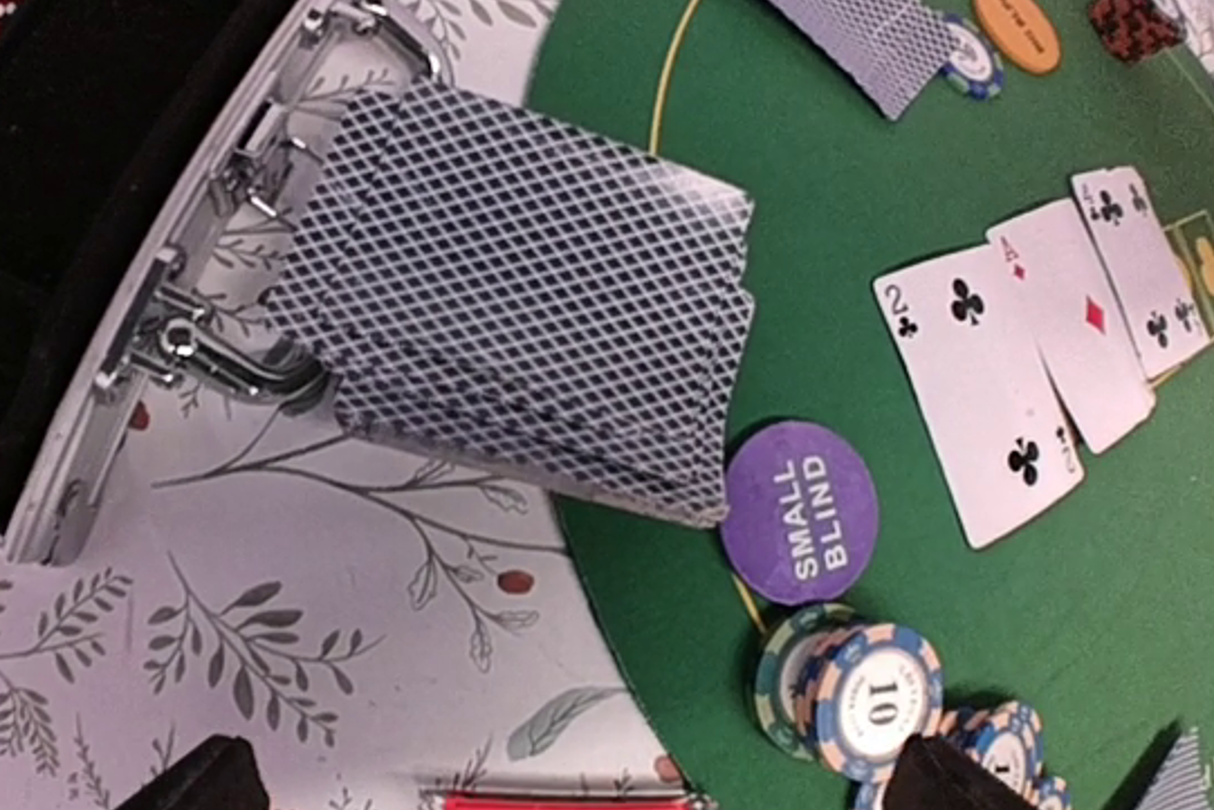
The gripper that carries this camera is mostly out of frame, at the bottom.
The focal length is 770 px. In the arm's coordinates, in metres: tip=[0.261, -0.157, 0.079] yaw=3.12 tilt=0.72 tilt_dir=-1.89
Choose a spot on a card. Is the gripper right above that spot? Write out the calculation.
Card: pixel (992, 413)
Spot straight below the gripper: (495, 704)
Gap right in the image ≈ 0.147 m
Gap up in the image ≈ 0.074 m
Image right, in the arm's axes = (cos(yaw), sin(yaw)) = (cos(3.12), sin(3.12)) = (-1.000, 0.022)
Image up, in the arm's axes = (-sin(yaw), cos(yaw)) = (-0.022, -1.000)
Move = gap right × image right + gap up × image up = 0.147 × (-1.000, 0.022) + 0.074 × (-0.022, -1.000) = (-0.149, -0.071) m
Target = tip + move = (0.261, -0.157) + (-0.149, -0.071) = (0.112, -0.228) m
Length of the move = √((-0.149)² + (-0.071)²) = 0.165 m
Lined up (within 0.02 m)? 0.165 ≥ 0.02, so no
